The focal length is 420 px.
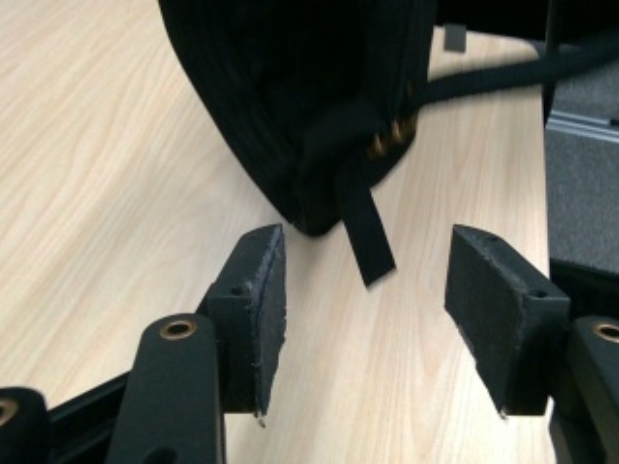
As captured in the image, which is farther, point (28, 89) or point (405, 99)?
point (28, 89)

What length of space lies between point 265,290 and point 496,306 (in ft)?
0.145

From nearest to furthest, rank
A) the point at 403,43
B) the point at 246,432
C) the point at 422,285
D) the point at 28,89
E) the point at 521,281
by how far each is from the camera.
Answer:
the point at 521,281 < the point at 403,43 < the point at 246,432 < the point at 422,285 < the point at 28,89

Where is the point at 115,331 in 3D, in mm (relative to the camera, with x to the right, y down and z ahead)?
(-117, 60, 258)

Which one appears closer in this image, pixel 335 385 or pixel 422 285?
pixel 335 385

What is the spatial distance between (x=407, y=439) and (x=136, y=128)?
0.307 meters

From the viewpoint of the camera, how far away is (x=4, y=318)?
264mm

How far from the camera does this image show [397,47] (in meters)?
0.154

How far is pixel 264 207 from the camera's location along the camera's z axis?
306 millimetres

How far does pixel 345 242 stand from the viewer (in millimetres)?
289

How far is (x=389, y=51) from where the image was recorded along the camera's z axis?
15.5 cm

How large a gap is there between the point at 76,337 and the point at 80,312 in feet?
0.053

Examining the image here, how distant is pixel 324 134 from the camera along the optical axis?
167 millimetres

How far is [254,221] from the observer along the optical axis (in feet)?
0.984

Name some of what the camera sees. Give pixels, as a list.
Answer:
- cap [308,95]

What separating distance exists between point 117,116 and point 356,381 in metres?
0.291

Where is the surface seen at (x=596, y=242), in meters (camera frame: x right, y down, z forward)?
(0.789, 0.029, 1.107)

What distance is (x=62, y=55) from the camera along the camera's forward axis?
411 millimetres
